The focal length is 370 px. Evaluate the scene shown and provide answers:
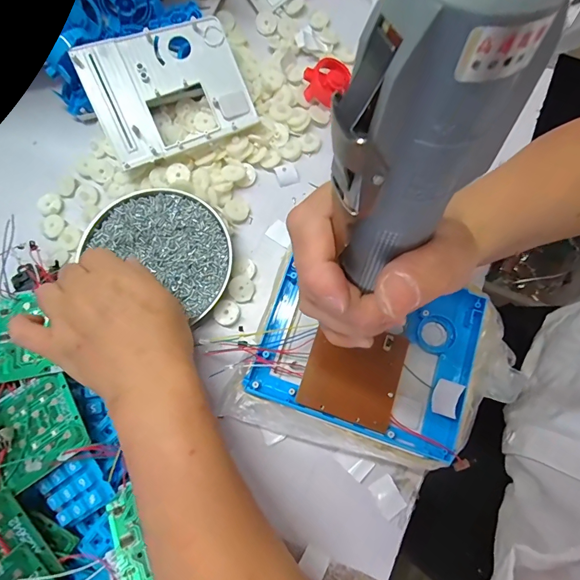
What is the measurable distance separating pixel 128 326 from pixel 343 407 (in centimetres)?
16.7

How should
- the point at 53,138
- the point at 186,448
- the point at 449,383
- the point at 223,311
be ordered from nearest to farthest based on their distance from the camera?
1. the point at 186,448
2. the point at 449,383
3. the point at 223,311
4. the point at 53,138

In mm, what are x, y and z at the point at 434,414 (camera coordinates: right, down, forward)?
(112, 96, 290)

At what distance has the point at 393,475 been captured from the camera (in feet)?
1.021

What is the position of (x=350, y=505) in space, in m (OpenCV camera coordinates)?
(0.049, 0.176, 0.306)

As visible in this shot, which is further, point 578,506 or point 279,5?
point 279,5

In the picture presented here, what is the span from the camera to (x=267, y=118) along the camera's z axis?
0.381 m

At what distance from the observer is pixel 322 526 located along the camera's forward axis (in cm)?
30.3

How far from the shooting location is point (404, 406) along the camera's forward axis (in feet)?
0.994

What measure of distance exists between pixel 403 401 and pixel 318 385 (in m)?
0.073

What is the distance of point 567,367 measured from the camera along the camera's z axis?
291 mm

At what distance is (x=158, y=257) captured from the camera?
349 millimetres

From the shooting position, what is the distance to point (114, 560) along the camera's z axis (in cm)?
26.1

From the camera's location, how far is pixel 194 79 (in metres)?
0.363

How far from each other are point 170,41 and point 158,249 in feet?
0.663

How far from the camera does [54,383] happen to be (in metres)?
0.292

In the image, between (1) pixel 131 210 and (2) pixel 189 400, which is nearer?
(2) pixel 189 400

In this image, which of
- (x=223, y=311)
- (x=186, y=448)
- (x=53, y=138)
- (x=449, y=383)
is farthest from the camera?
(x=53, y=138)

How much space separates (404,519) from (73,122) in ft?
1.618

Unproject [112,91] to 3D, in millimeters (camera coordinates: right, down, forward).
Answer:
(-168, -187, 352)

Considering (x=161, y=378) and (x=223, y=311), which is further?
(x=223, y=311)

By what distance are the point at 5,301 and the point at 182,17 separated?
0.334 meters

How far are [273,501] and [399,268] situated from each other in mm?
254
